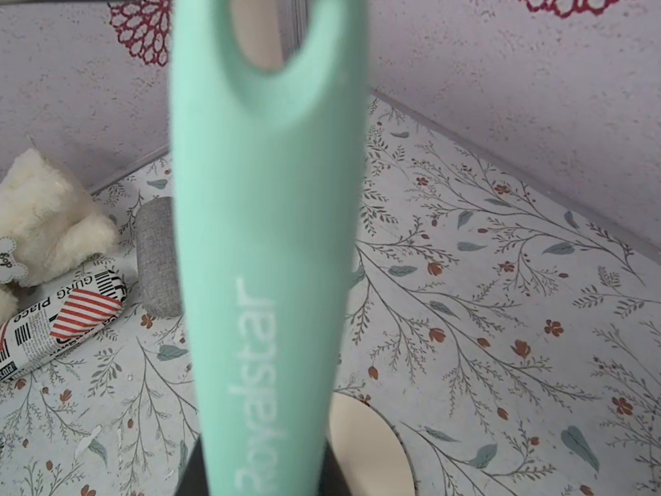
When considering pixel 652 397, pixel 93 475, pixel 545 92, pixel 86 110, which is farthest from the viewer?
pixel 86 110

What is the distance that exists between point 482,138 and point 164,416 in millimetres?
531

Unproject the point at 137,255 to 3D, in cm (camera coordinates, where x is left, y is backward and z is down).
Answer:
(23.2, -49.0, 0.9)

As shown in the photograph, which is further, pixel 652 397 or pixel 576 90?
pixel 576 90

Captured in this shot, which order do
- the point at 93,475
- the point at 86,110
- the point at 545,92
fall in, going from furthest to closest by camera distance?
the point at 86,110 > the point at 545,92 > the point at 93,475

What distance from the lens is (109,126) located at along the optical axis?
24.68 inches

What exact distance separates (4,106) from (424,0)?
0.581m

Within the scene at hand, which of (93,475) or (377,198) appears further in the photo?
(377,198)

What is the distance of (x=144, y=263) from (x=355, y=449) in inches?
11.25

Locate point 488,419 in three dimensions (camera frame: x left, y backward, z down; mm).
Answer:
(-132, -419, 137)

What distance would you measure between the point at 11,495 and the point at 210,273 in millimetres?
472

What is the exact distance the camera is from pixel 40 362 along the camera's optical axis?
16.85 inches

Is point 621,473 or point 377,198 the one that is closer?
point 621,473

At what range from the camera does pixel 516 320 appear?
1.559ft

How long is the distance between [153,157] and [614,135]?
60.8cm

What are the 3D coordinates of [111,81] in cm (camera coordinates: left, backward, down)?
(32.9, -58.9, -23.3)

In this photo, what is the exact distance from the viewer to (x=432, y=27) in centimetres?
60.1

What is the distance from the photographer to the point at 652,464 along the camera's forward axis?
1.318 ft

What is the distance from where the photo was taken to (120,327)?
46.6 centimetres

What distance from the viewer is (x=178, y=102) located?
0.138 feet

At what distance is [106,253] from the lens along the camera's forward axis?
50.2 cm

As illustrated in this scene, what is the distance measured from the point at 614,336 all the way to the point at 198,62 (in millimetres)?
514

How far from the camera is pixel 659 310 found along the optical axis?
480mm
